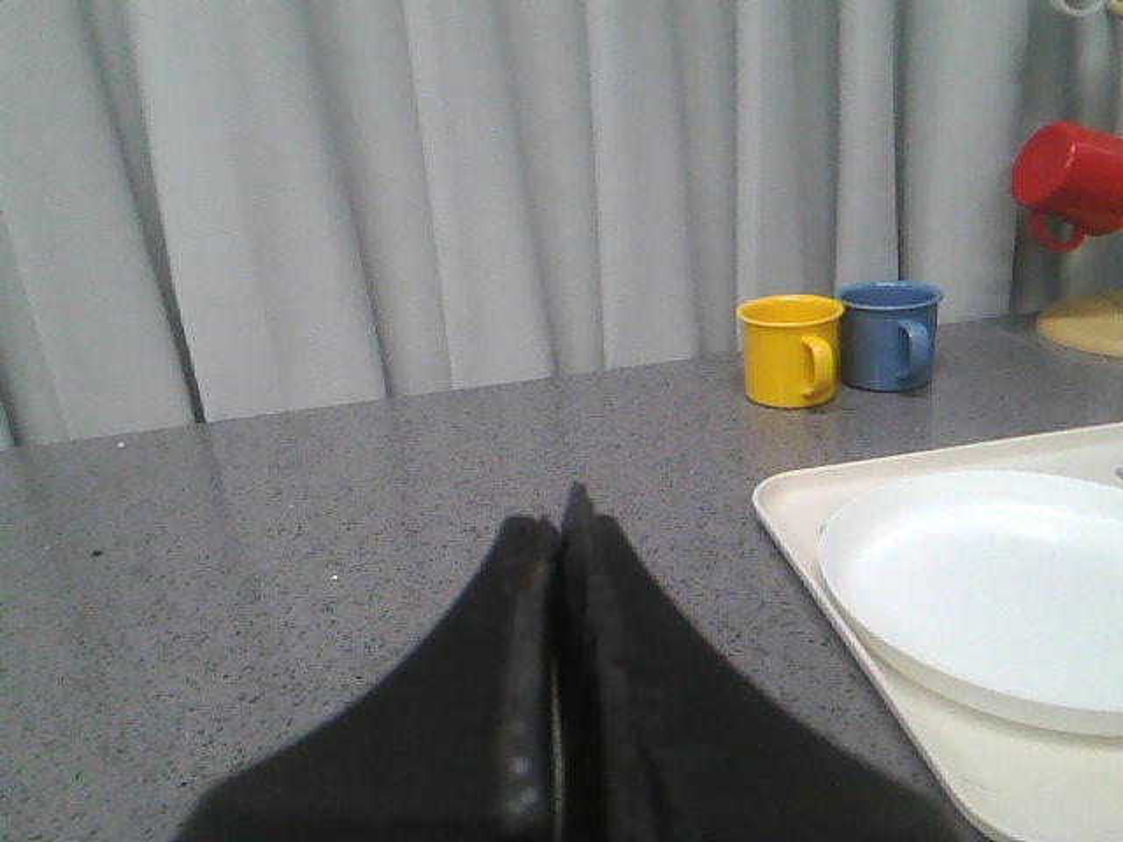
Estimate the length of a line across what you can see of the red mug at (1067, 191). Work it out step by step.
Physical size ≈ 10.2 cm
Edges: (1067, 123), (1067, 249)
Size in the image = 249 − 123 = 126 px
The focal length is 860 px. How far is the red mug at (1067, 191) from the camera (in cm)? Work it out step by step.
Distance from the camera = focal length × physical size ÷ size in the image = 860 × 10.2 ÷ 126 = 69.6 cm
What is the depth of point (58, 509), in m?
0.606
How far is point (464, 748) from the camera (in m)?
0.065
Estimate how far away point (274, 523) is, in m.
0.555
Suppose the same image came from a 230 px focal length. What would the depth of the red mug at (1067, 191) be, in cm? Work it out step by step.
Distance from the camera = focal length × physical size ÷ size in the image = 230 × 10.2 ÷ 126 = 18.6 cm
